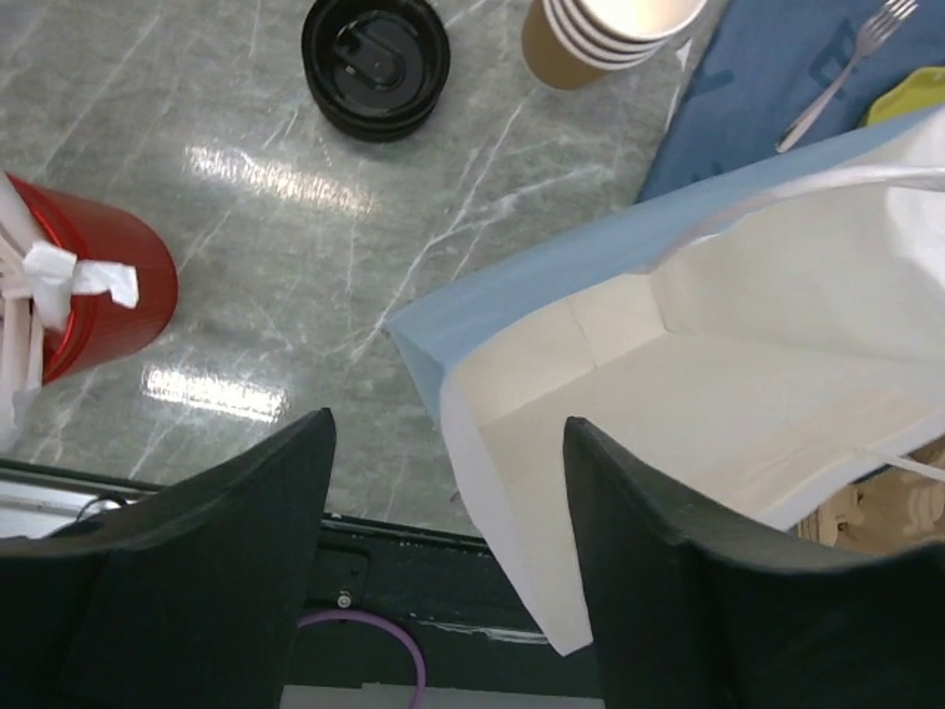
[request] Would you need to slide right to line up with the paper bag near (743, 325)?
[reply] yep
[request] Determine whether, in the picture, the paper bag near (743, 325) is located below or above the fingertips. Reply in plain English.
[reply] The paper bag near (743, 325) appears above the fingertips in the picture.
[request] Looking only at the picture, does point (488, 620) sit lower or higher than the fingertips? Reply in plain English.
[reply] Point (488, 620) is lower in the picture.
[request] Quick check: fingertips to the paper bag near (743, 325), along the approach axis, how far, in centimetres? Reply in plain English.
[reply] The gripper's remaining advance to be level with the paper bag near (743, 325) is 16.9 cm.
